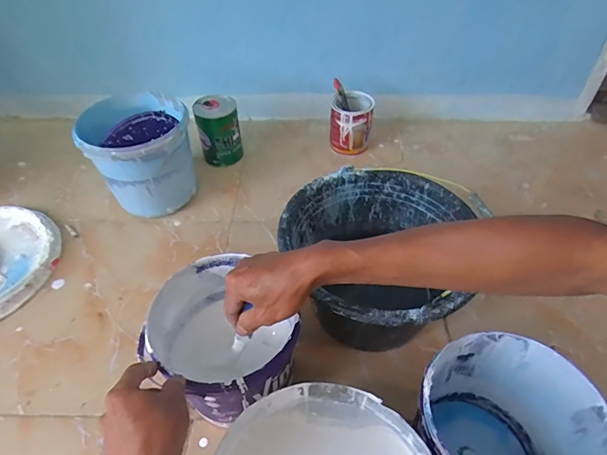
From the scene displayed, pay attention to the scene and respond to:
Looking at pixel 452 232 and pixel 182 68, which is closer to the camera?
pixel 452 232

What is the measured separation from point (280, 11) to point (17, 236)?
2.461 ft

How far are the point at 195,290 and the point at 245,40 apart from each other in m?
0.712

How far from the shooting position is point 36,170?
0.968m

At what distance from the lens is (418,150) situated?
3.256 ft

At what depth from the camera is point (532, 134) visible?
108.7 cm

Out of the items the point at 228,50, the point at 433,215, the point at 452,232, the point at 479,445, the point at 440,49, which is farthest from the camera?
the point at 228,50

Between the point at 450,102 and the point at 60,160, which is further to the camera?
the point at 450,102

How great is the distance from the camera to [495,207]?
89.6 centimetres

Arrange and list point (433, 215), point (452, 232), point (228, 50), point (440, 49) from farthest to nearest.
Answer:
1. point (228, 50)
2. point (440, 49)
3. point (433, 215)
4. point (452, 232)

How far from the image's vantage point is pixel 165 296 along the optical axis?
0.531 m

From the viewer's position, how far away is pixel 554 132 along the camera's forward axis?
1.086 m

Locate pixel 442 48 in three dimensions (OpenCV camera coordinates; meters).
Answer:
(0.320, -0.411, 0.926)

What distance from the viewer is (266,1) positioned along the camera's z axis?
920mm

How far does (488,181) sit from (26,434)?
3.222 feet

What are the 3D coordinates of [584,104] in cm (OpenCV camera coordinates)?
(75.7, -33.1, 108.5)

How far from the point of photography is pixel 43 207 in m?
0.898

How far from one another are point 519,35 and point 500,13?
8.9 cm

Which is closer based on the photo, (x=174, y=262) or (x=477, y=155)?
(x=174, y=262)

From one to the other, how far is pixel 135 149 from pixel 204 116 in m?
0.225

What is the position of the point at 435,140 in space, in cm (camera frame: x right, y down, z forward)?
(33.5, -22.2, 102.5)

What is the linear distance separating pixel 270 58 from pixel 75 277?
2.279 ft

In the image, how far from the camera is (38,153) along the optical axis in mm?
1003
